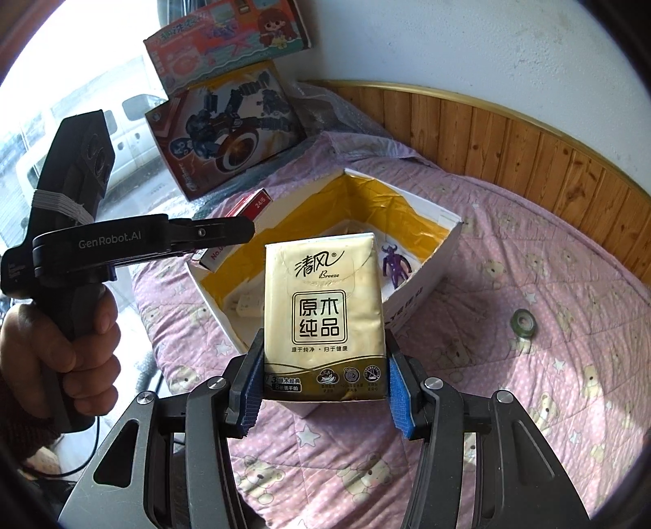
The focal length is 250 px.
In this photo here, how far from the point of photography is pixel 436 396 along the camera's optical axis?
0.069 m

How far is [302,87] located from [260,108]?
155 mm

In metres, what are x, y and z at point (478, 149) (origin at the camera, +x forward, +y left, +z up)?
(0.502, -0.405, 0.312)

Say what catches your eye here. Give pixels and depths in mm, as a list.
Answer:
- tissue pack (324, 318): 102 mm
- tape roll (524, 324): 288 mm

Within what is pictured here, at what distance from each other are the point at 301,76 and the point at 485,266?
89.5cm

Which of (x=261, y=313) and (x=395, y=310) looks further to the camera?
(x=261, y=313)

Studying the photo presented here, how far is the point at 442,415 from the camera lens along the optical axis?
6.0cm

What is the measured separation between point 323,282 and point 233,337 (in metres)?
0.159

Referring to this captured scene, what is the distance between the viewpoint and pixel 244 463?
0.225 meters

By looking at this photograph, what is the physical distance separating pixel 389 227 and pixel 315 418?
0.319 m

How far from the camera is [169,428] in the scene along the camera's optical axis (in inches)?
2.40

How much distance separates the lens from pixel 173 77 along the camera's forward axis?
50.9 cm

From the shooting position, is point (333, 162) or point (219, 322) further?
point (333, 162)

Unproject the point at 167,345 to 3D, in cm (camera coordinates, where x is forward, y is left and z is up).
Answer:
(34.9, 25.8, -12.7)

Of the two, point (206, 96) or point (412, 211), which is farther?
point (206, 96)

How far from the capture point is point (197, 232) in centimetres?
13.2

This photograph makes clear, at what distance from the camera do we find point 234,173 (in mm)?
696

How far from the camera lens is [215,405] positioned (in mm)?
67
